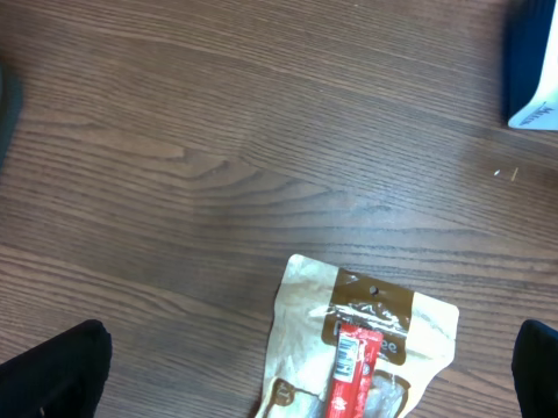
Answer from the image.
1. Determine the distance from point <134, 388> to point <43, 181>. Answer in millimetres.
approx 198 millimetres
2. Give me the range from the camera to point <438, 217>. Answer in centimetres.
Approximately 32 centimetres.
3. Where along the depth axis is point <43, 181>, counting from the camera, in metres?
It's roughly 0.35 metres from the lens.
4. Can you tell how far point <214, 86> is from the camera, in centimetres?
Its depth is about 34 centimetres.
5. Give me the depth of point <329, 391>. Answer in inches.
That's 12 inches.
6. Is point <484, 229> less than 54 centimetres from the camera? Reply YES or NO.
YES.
